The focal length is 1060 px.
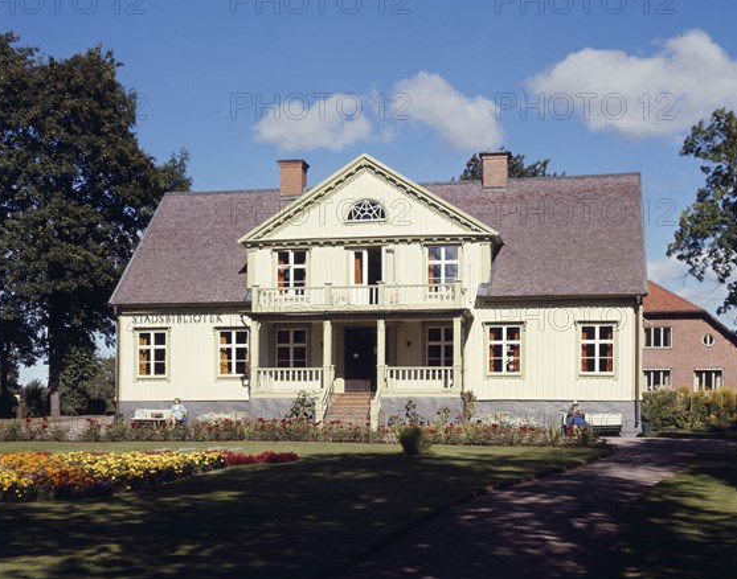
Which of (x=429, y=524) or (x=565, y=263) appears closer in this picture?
(x=429, y=524)

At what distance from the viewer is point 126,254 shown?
52104 millimetres

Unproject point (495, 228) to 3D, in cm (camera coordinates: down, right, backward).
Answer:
(-245, 505, -4215)

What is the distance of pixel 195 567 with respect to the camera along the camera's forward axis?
39.1 ft

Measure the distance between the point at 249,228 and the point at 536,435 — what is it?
62.2 ft

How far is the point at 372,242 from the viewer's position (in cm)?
4026

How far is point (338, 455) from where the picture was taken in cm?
2616

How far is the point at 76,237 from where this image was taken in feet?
160

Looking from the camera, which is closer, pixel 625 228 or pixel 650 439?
pixel 650 439

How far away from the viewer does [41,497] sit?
17.6m

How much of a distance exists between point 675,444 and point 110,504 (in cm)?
1993

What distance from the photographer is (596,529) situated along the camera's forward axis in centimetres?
1505

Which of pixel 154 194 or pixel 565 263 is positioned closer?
pixel 565 263

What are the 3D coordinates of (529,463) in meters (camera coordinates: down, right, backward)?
(3.91, 3.63, -23.80)

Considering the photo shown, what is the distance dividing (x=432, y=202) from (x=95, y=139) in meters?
17.9

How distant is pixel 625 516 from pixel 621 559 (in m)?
3.54

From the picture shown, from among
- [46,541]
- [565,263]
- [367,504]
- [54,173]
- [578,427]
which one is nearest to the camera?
[46,541]

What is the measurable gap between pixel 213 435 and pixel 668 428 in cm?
1996

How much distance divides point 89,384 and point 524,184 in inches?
976

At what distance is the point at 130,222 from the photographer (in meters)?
52.2

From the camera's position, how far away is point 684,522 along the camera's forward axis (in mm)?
15830

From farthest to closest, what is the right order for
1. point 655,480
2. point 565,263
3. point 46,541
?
point 565,263, point 655,480, point 46,541

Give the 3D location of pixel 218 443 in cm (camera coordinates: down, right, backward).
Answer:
(450, -436, -3080)
